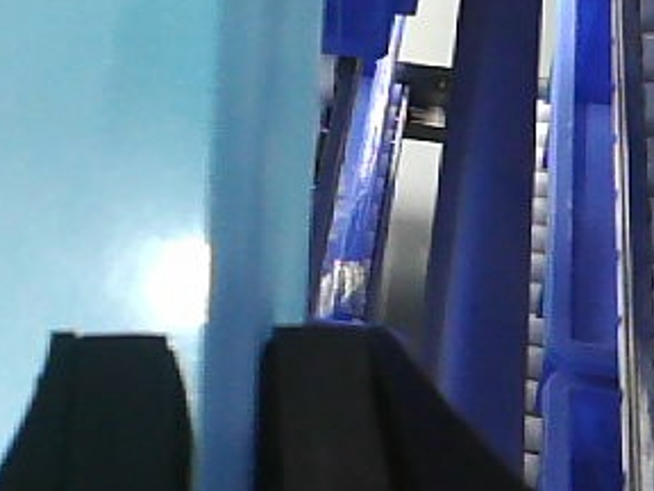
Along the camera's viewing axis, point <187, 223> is 21.1 cm out.
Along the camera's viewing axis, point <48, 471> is 8.9 cm out.
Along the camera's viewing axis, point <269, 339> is 11.2 cm out.
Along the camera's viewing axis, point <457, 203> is 53.2 cm out.
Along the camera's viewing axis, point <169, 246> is 20.9 cm out.
